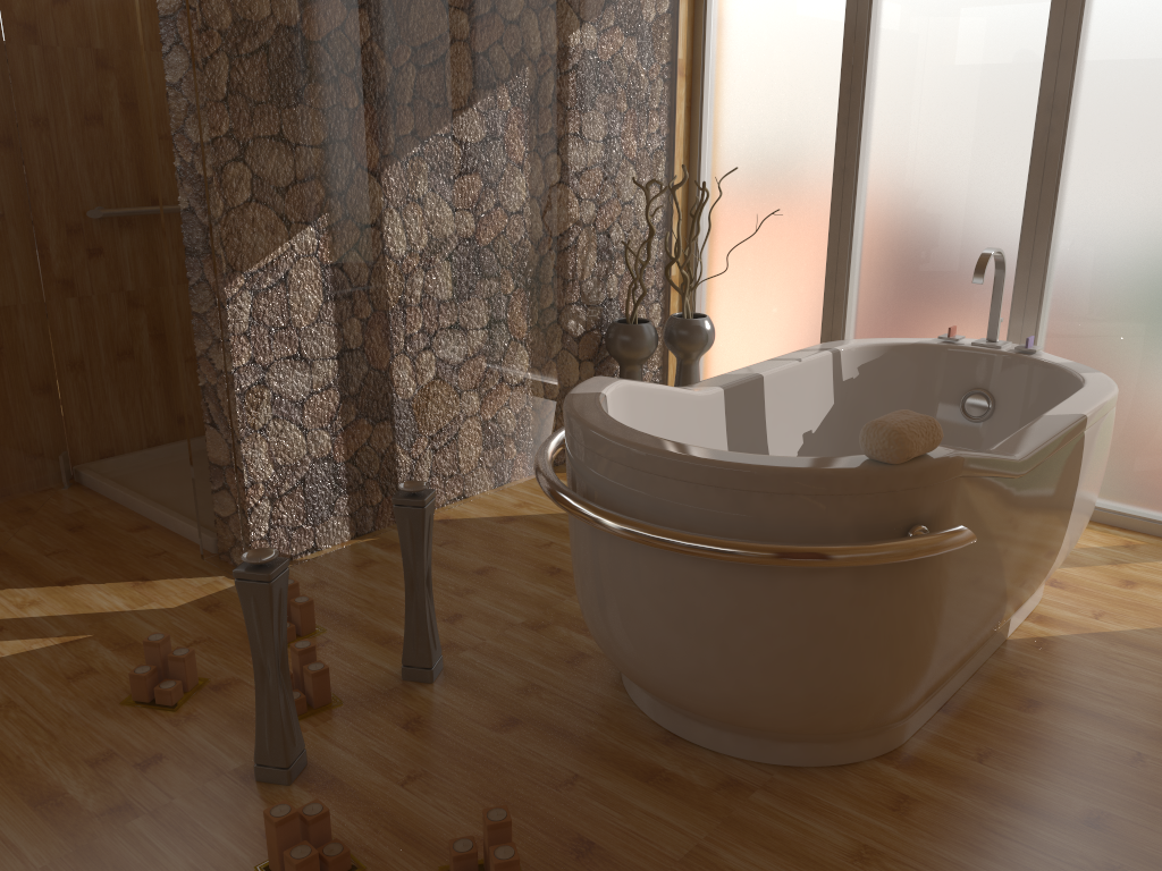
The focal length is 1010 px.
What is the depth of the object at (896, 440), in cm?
177.4
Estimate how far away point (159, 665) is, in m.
2.228
